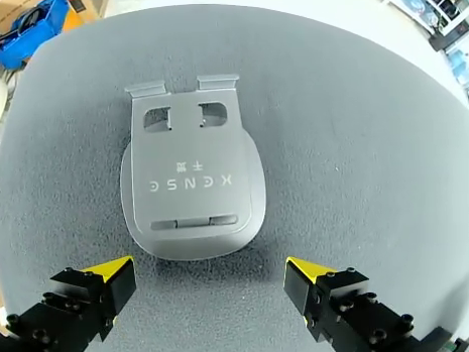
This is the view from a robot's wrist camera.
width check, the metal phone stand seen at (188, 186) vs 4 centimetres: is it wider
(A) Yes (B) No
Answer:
A
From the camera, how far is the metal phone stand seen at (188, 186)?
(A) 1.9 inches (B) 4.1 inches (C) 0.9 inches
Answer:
B
